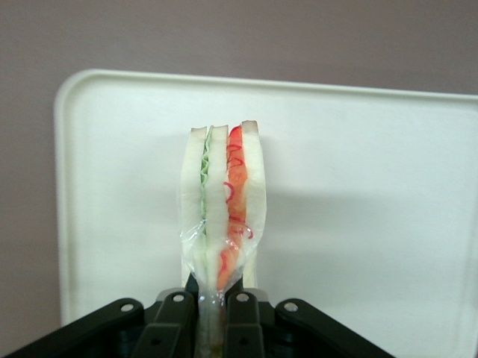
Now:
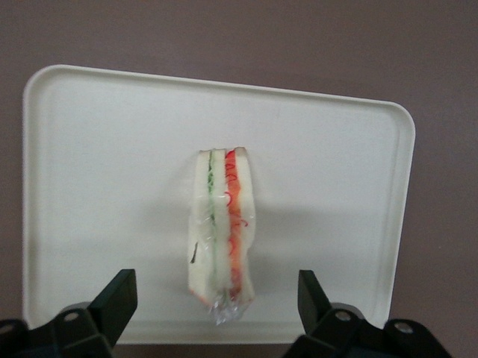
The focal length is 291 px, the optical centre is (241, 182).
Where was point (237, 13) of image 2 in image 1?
out of view
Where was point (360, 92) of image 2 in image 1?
[438, 84]
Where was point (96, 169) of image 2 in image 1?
[136, 184]
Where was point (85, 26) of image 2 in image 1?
[119, 23]
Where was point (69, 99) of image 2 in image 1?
[105, 107]
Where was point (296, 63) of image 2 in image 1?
[362, 52]
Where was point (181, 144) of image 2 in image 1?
hidden
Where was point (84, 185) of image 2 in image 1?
[123, 202]
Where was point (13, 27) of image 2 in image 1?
[43, 30]
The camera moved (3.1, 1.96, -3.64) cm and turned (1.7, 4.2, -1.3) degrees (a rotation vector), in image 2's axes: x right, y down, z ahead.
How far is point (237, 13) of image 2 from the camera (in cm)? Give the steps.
Match in image 1: out of view, so can't triangulate
Estimated depth: about 28.0 cm
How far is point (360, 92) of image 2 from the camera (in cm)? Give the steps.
Match in image 1: (438, 84)
Lens distortion: small
With the camera's turn undone = (438, 84) rotated by (-1.7, -4.2, 1.3) degrees = (409, 102)
Shift in x = 409 - 360 = 49 px
Pixels from centre = 409 - 241 = 168 px
Depth = (focal length * move right - pixels from centre * move ahead) / shift = (291 * 3.1 - 168 * (-3.64)) / 49 = (902.1 - (-611.52)) / 49 = 1513.62 / 49 = 30.9 cm
